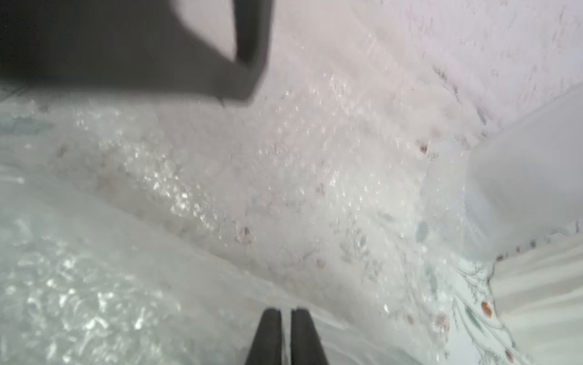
[INFO] camera range to the spot at (486, 129): 42.3 centimeters.
[INFO] depth reading for the spot at (402, 145): 32.3 centimeters.
[INFO] deeper object, the spot at (302, 170) vs the spot at (447, 18): The spot at (447, 18).
[INFO] range the spot at (447, 18) to the spot at (570, 148): 30.3 centimeters.
